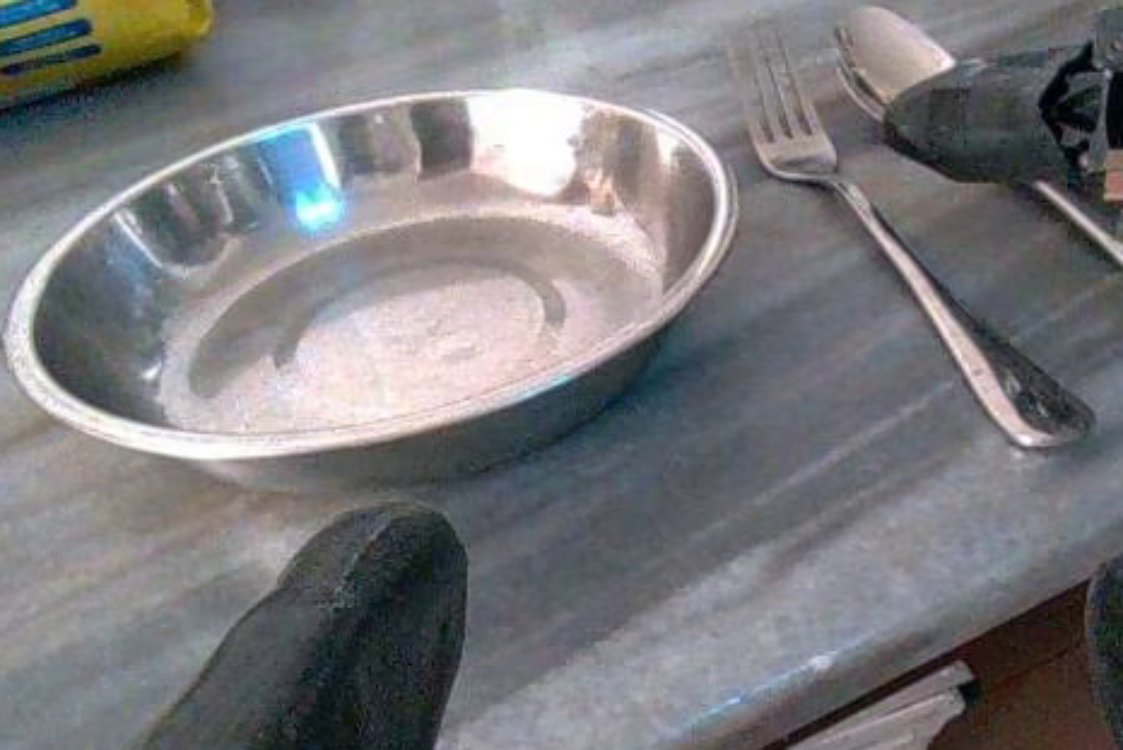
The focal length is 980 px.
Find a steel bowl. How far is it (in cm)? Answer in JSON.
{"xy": [377, 293], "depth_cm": 25.6}
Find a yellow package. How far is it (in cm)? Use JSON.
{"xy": [39, 15], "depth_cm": 34.3}
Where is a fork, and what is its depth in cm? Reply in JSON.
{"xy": [1020, 396], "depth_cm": 21.1}
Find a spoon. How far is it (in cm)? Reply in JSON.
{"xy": [890, 54], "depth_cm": 33.0}
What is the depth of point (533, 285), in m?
0.25
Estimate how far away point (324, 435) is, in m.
0.17
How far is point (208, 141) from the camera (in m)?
0.35
